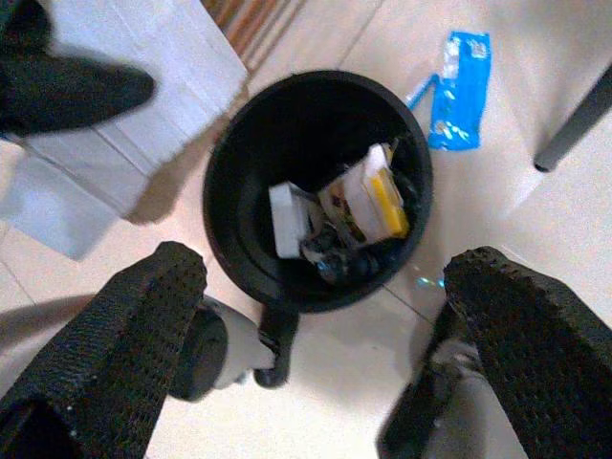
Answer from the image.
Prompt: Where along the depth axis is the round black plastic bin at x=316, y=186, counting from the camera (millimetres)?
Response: Close to 601 mm.

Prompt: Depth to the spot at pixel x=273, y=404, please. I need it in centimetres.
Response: 63.6 cm or so.

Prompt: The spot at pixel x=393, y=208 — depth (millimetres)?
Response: The camera is 464 mm from the spot at pixel x=393, y=208.

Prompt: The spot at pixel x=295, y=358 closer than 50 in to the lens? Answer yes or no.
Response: Yes.

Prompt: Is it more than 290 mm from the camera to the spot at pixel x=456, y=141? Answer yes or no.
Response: Yes.

